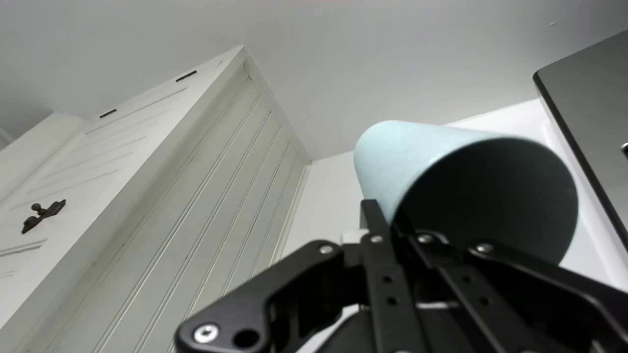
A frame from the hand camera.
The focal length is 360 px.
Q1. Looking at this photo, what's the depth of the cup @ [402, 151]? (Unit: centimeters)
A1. ~16.8 centimeters

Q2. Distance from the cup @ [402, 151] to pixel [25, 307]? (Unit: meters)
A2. ~0.389 meters

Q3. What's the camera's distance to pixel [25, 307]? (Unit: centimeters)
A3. ~34.5 centimeters

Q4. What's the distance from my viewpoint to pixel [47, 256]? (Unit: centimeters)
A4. ~40.4 centimeters

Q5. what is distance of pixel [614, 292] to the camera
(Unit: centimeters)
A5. ~9.7 centimeters

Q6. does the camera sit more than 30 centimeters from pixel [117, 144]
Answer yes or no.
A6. yes

